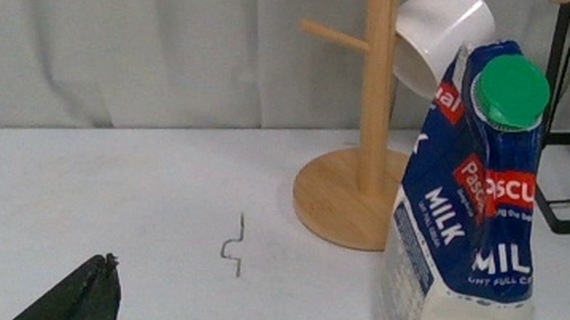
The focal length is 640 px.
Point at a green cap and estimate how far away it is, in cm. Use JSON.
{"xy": [511, 86], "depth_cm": 26.4}
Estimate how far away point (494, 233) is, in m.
0.276
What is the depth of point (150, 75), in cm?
56.3
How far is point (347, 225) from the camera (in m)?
0.476
